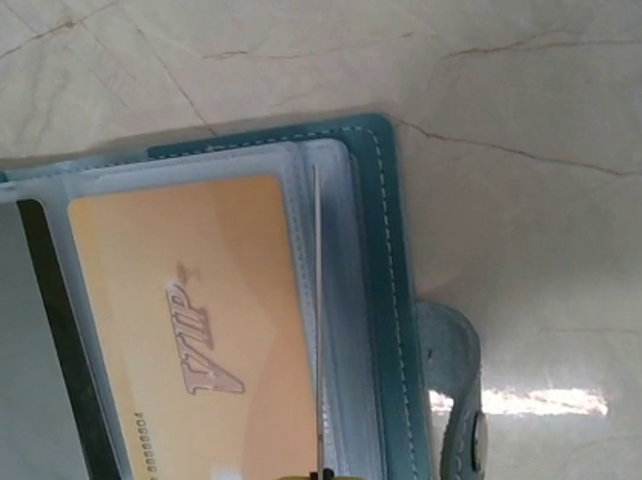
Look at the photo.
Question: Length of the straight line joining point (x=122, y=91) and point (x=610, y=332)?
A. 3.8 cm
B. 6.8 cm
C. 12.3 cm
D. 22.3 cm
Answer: C

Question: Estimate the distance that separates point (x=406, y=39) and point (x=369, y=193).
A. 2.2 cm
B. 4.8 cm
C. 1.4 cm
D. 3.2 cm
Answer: D

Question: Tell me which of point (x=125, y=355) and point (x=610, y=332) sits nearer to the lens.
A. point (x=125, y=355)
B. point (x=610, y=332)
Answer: B

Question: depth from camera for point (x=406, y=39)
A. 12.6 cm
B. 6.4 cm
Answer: A

